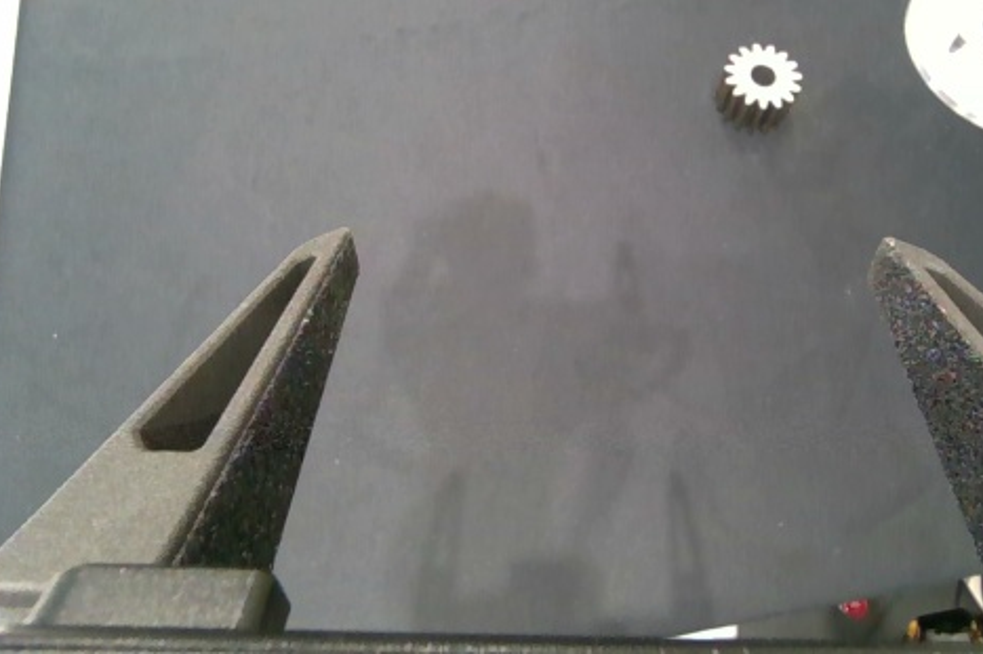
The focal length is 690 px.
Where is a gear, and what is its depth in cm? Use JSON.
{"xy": [760, 78], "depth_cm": 39.0}
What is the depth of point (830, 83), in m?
0.410
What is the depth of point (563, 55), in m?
0.413
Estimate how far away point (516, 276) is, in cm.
36.4
